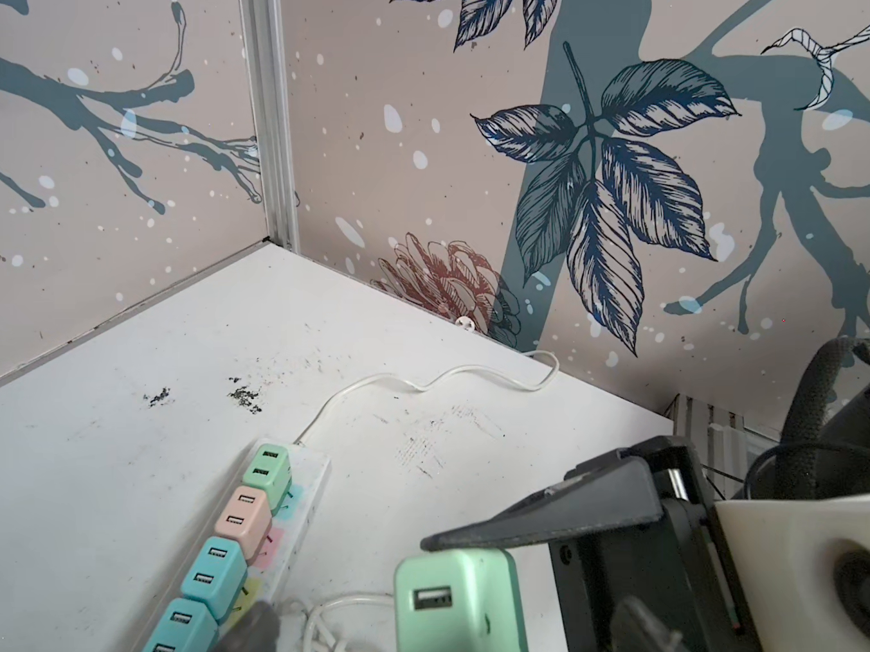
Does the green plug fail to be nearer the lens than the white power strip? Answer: no
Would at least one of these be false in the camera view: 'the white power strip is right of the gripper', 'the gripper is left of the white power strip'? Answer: yes
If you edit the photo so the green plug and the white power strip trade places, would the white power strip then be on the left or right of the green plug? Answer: right
